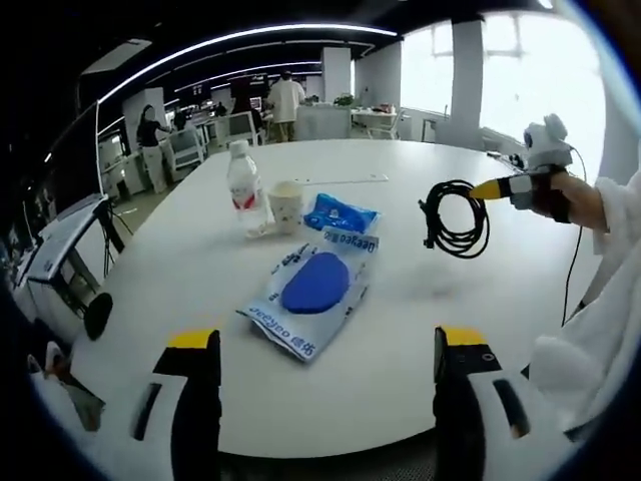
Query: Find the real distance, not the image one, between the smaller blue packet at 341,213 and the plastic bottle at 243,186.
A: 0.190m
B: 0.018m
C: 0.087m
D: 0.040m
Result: A
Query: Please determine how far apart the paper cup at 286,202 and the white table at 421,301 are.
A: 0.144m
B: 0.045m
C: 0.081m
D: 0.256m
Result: D
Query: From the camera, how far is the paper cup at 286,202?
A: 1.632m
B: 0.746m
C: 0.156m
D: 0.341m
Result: D
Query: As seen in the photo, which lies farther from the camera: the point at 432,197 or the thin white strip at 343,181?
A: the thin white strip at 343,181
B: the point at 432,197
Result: A
